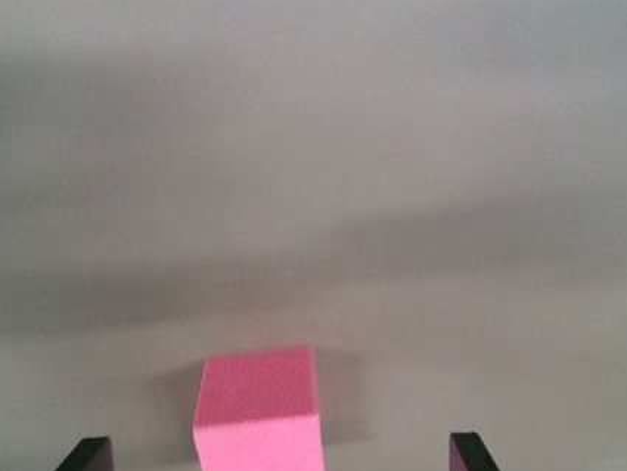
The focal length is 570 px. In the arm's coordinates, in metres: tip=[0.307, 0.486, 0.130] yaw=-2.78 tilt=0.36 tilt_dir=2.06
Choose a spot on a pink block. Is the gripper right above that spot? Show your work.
Pink block: pixel (257, 431)
Where the gripper would land: (283, 236)
Error right in the image: about -0.014 m
Error up in the image: about -0.063 m
Image right, in the arm's axes = (cos(yaw), sin(yaw)) = (cos(-2.78), sin(-2.78)) = (-0.935, -0.354)
Image up, in the arm's axes = (-sin(yaw), cos(yaw)) = (0.354, -0.935)
Move = error right * image right + error up * image up = -0.014 * (-0.935, -0.354) + (-0.063) * (0.354, -0.935) = (-0.009, 0.064) m
Target = tip + move = (0.307, 0.486) + (-0.009, 0.064) = (0.298, 0.550) m
Distance to move = sqrt((-0.009)^2 + 0.064^2) = 0.065 m
Lined up (within 0.02 m)? 0.065 >= 0.02, so no
